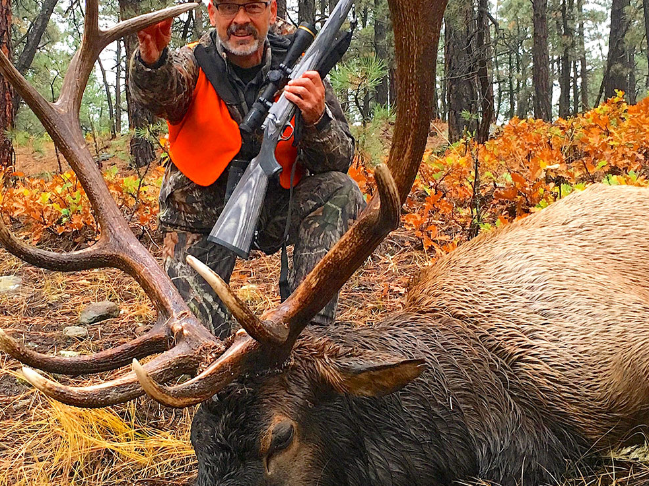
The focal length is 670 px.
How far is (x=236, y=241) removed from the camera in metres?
2.93

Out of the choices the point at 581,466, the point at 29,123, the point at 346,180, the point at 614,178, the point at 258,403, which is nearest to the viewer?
the point at 258,403

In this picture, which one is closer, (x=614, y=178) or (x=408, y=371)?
(x=408, y=371)

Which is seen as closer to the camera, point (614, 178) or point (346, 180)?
point (346, 180)

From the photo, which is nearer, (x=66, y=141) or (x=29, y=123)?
(x=66, y=141)

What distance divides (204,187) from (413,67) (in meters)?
1.70

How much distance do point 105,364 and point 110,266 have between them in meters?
0.50

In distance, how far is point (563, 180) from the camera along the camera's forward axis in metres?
5.16

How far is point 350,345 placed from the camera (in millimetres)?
2478

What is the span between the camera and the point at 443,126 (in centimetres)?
1877

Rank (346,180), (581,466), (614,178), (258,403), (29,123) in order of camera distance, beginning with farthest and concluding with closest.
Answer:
(29,123) > (614,178) > (346,180) > (581,466) > (258,403)

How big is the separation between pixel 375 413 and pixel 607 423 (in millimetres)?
904

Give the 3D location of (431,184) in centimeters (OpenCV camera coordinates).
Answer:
(101, -56, 642)

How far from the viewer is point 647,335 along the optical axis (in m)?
2.69

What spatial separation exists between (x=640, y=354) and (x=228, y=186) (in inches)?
76.7

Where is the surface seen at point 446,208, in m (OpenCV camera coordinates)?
(0.99, -0.29, 5.55)

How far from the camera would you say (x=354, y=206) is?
3.50 meters

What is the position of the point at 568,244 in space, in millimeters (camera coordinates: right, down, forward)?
(1144, 5, 3257)

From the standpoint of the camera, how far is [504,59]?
123ft

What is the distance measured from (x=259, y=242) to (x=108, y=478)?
1.53 m

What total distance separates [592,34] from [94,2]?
49.5m

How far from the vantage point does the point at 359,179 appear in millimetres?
5656

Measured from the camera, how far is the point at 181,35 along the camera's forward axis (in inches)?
348
